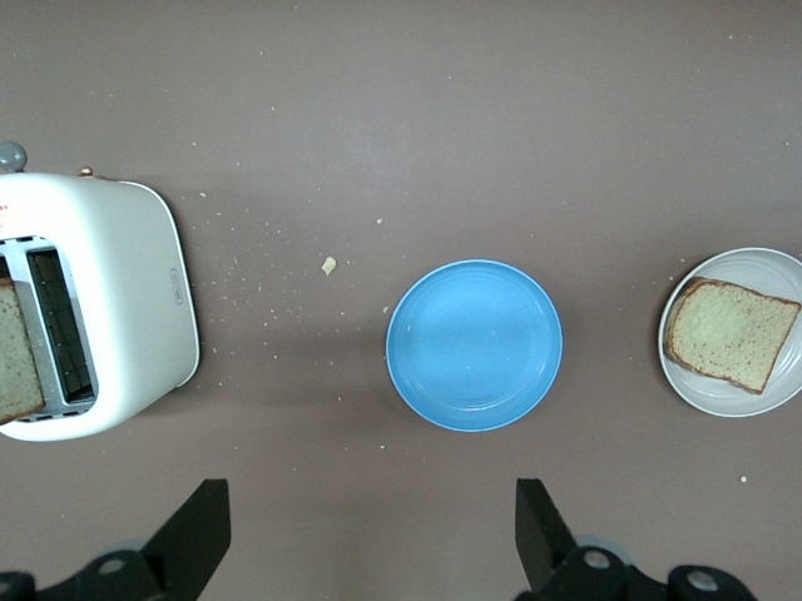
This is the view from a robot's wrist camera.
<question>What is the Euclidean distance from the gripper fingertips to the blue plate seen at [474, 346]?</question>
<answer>Measured from the fingertips, the blue plate seen at [474, 346] is 41.0 centimetres away.</answer>
